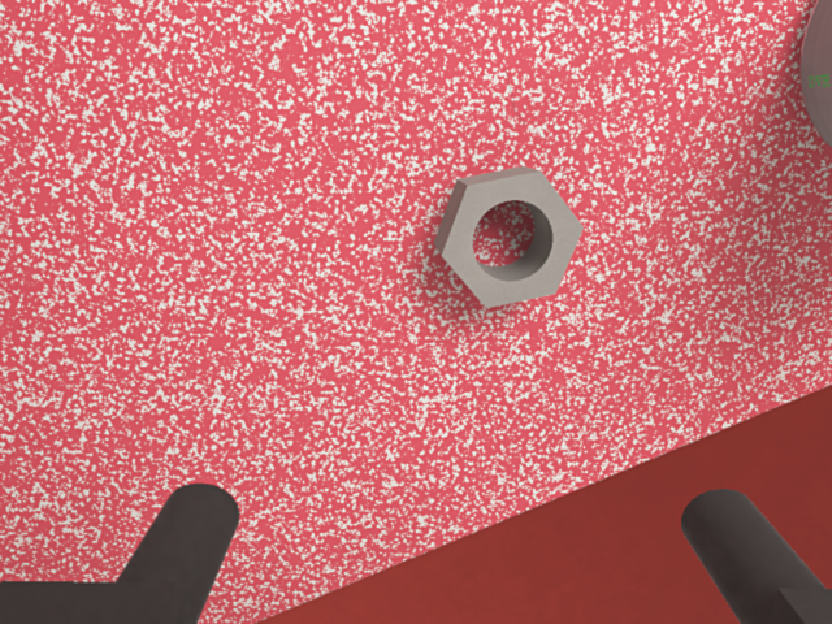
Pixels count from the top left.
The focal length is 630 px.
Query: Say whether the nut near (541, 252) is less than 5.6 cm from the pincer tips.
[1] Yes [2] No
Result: 2
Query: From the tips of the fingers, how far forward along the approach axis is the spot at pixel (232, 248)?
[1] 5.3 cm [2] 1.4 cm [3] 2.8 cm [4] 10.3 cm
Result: 4
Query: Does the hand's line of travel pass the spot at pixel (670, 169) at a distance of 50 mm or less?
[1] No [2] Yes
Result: 1
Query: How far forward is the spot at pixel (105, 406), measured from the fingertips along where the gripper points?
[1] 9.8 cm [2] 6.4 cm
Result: 1
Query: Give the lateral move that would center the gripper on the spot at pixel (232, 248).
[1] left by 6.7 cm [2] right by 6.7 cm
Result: 1
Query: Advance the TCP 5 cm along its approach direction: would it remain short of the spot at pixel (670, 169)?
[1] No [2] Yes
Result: 2
